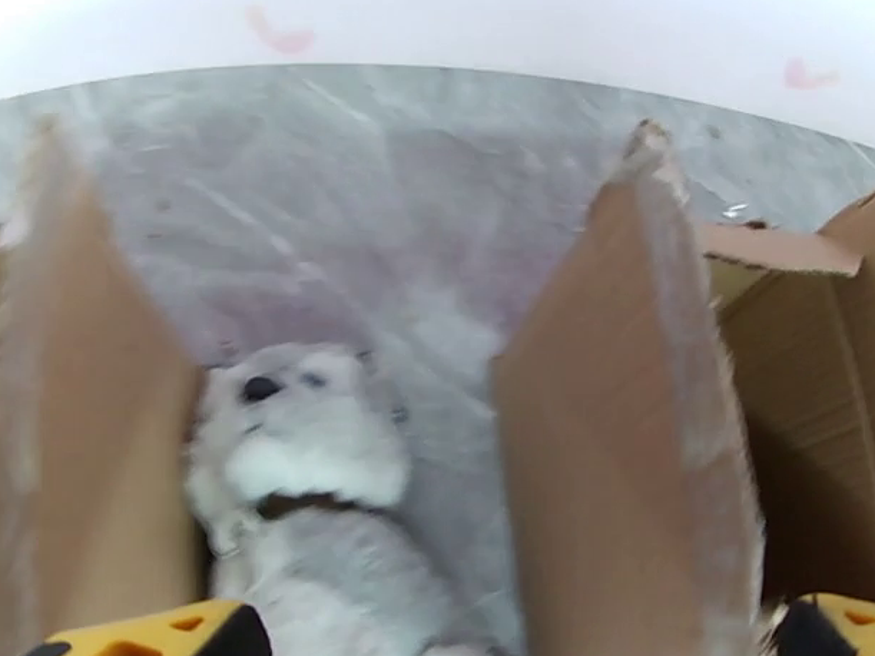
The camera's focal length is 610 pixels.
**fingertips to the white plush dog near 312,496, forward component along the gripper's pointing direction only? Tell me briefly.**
That'd be 12.6 centimetres.

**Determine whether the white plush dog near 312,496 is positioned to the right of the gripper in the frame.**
no

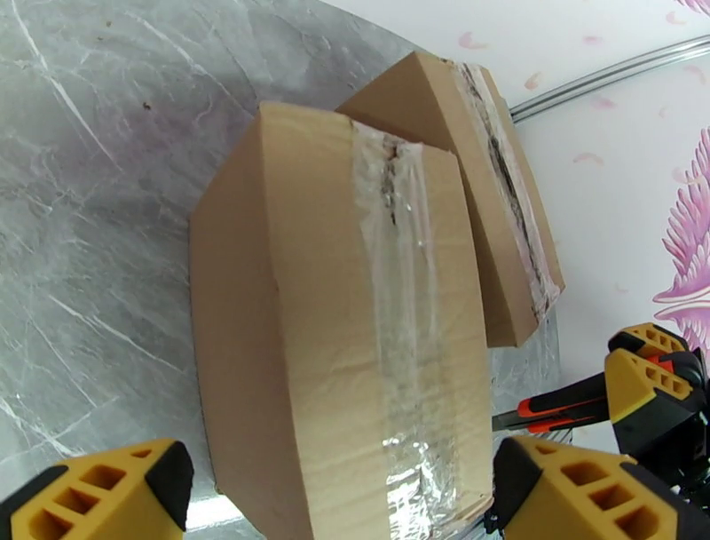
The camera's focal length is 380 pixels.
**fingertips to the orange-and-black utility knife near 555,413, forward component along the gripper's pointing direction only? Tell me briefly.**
That'd be 9.0 centimetres.

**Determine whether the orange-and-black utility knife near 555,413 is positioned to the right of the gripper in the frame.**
yes

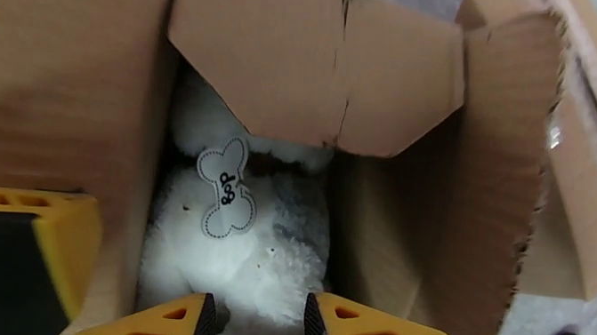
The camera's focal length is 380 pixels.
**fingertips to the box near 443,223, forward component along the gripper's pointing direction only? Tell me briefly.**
That'd be 4.8 centimetres.

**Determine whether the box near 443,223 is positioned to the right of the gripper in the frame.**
yes

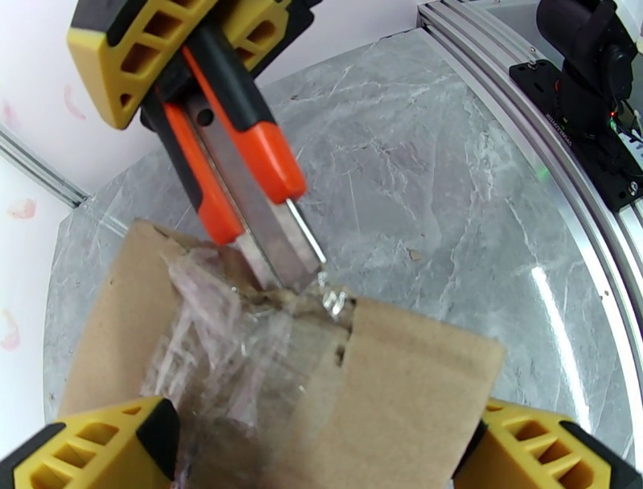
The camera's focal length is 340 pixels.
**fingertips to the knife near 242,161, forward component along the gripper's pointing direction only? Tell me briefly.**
That'd be 2.7 centimetres.

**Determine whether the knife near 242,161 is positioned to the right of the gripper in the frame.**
no

